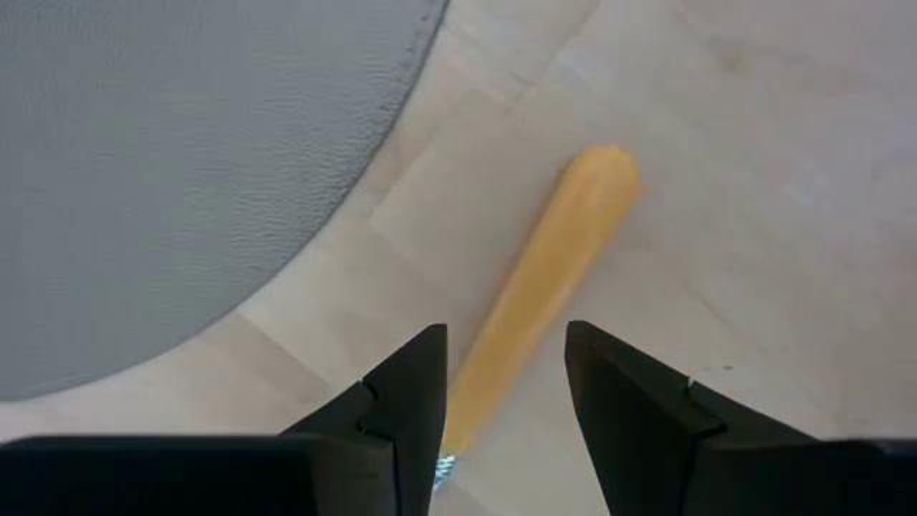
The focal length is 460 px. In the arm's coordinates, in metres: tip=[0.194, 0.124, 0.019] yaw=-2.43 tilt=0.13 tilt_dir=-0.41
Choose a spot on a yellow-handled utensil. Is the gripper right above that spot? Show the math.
Yellow-handled utensil: at (542, 287)
Where the gripper would land: (502, 312)
Error right in the picture ≈ 0.011 m
Error up in the picture ≈ 0.008 m
Picture right, in the arm's axes = (cos(yaw), sin(yaw)) = (cos(-2.43), sin(-2.43)) = (-0.757, -0.653)
Picture up, in the arm's axes = (-sin(yaw), cos(yaw)) = (0.653, -0.757)
Move = error right × picture right + error up × picture up = 0.011 × (-0.757, -0.653) + 0.008 × (0.653, -0.757) = (-0.003, -0.013) m
Target = tip + move = (0.194, 0.124) + (-0.003, -0.013) = (0.191, 0.111) m
Length of the move = √((-0.003)² + (-0.013)²) = 0.013 m
Lined up (within 0.02 m)? 0.013 < 0.02, so yes
